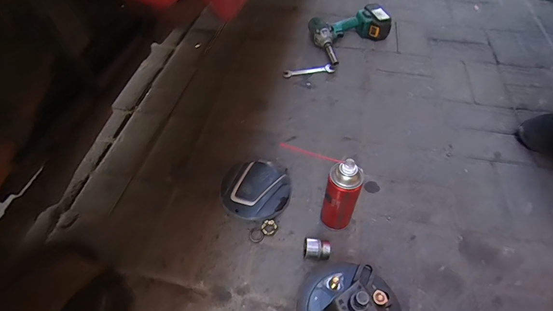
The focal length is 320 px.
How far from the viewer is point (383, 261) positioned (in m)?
0.60

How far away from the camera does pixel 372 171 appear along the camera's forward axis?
0.72 meters

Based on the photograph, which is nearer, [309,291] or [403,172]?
[309,291]

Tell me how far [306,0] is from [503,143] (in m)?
0.80

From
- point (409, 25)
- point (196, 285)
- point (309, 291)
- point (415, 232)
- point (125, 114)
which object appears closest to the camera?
point (309, 291)

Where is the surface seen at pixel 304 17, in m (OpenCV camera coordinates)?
(0.096, -0.478, 1.114)

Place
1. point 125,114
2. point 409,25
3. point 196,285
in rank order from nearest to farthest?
point 196,285
point 125,114
point 409,25

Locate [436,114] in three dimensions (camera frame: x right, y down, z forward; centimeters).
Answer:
(41.9, -10.8, 84.3)

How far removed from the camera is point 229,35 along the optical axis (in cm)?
105.4

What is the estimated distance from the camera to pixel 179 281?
1.894ft

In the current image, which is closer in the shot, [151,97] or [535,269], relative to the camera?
[535,269]

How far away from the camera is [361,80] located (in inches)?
36.87

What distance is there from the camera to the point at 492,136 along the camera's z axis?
786 millimetres

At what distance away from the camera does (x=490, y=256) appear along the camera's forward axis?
607 mm

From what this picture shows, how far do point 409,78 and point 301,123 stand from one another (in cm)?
36.6

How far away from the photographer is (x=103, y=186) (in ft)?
2.26

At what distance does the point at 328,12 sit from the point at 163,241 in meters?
0.96

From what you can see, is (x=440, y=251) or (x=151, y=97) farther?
(x=151, y=97)

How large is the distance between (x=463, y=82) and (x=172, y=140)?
805 mm

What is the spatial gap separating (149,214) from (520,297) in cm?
69.7

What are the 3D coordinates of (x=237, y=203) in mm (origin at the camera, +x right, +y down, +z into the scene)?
(-79, 97, 650)

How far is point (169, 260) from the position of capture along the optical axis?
59.8 cm

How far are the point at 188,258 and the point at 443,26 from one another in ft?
3.58
